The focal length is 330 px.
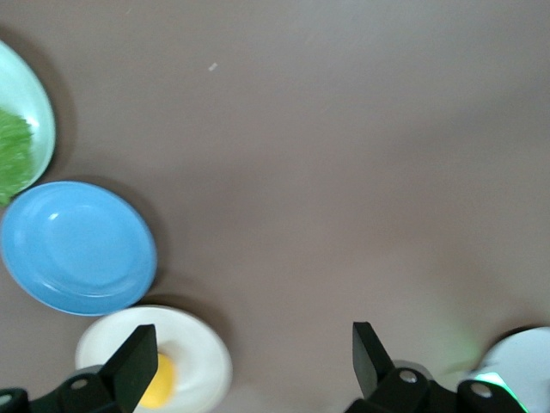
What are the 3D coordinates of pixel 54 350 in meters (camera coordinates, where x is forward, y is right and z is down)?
(0.520, -0.351, 0.225)

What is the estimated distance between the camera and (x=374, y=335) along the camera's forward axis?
5.25 inches

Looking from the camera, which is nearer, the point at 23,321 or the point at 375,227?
the point at 375,227

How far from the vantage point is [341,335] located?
52.9cm

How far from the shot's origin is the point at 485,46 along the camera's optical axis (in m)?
0.394

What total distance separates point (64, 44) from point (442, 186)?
1.650 feet

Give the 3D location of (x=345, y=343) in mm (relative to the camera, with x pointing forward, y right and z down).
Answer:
(535, 110, 219)

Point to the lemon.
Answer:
[160, 382]

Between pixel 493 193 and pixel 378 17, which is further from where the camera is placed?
pixel 493 193

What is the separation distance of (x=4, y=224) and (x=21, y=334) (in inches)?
7.82

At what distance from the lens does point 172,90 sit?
1.321ft

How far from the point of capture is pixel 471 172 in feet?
1.464

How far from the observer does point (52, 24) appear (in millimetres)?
375

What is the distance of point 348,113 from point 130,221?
31.5 cm

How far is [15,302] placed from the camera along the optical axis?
19.31 inches

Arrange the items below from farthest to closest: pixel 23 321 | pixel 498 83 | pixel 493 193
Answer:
pixel 23 321 → pixel 493 193 → pixel 498 83

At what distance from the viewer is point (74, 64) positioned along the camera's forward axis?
1.279 ft

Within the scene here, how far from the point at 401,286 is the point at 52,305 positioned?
1.641ft
